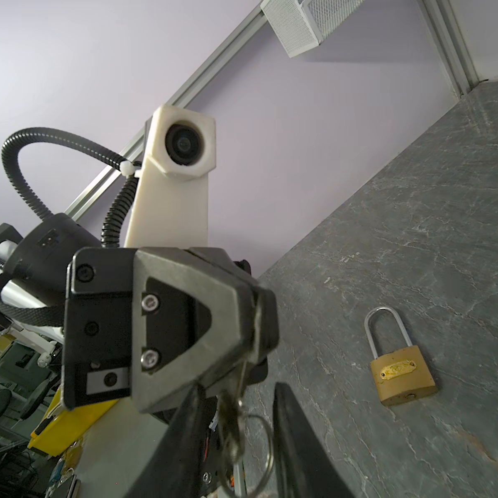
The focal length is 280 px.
Q1. If the brass padlock were stacked directly on top of the small silver key near x=230, y=416, which way would the brass padlock have to shift sideways in the image: left or right?
A1. Left.

Q2. Which direction should a lid resting on the small silver key near x=230, y=416 be shifted in the image to cover the brass padlock instead, right or left?
A2. Right.

Q3. If the small silver key near x=230, y=416 and the brass padlock swapped places, would the small silver key near x=230, y=416 look smaller to the camera afterward?
A3. Yes.

Q4. Cutting a taut straight cable from the camera to each object, which object, the brass padlock or the small silver key near x=230, y=416, gets the longer cable?
A4. The brass padlock.

